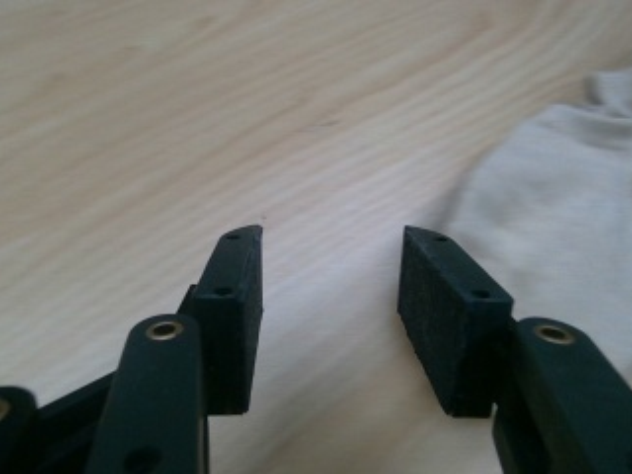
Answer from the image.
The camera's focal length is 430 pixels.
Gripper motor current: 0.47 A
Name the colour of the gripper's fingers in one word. Black
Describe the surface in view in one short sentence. It is a pale surface with a wood-grain pattern.
Estimate how far from the lens the spot @ x=583, y=216 is. A rough figure will do. 172mm
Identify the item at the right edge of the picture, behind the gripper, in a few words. A light grey piece of fabric
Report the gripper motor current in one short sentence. The gripper motor current is 0.47 A.
